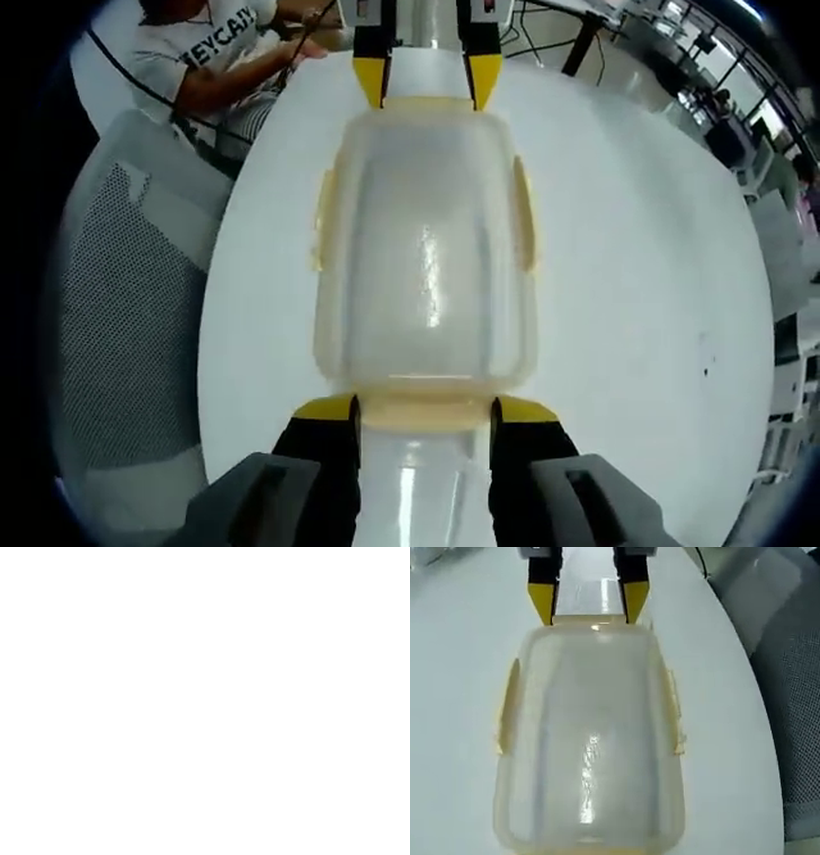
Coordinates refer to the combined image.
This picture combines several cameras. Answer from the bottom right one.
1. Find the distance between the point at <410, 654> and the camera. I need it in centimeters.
approx. 31.2cm
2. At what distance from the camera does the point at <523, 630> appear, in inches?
approx. 12.2in
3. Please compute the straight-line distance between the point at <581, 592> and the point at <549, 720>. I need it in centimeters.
approx. 26.2cm
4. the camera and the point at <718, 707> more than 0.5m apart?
no
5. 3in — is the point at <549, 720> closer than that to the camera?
no
